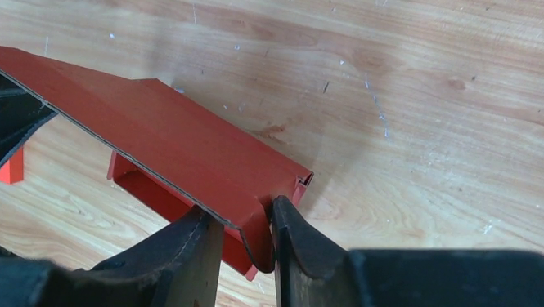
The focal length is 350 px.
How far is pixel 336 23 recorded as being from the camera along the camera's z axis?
0.208 metres

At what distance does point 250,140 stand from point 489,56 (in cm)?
13.7

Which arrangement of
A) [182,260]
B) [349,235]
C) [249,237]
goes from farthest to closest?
[349,235] > [249,237] > [182,260]

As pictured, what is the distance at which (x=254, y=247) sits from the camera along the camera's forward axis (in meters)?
0.120

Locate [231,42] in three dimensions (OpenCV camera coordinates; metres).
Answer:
(-0.027, -0.073, 0.231)

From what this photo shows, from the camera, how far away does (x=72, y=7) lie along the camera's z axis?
26.7cm

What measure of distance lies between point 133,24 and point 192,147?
0.159m

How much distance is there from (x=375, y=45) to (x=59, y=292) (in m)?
0.202

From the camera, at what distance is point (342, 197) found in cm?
22.7

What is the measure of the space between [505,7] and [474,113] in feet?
0.179

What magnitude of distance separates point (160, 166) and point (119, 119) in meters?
0.031

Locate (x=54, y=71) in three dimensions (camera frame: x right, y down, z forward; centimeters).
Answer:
(-9.2, -3.5, 14.5)

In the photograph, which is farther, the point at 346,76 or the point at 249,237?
the point at 346,76

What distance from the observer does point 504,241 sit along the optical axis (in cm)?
20.1

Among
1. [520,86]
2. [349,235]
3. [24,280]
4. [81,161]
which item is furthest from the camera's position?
[81,161]

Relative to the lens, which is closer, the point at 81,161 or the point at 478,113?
the point at 478,113

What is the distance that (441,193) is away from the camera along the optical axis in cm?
20.7

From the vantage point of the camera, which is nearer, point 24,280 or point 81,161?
point 24,280

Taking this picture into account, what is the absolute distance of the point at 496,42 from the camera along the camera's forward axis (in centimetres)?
18.5

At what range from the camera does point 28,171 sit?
31.7 cm

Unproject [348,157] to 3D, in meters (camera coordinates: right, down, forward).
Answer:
(0.048, 0.003, 0.221)

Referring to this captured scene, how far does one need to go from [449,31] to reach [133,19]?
0.208m

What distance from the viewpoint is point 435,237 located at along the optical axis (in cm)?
21.3
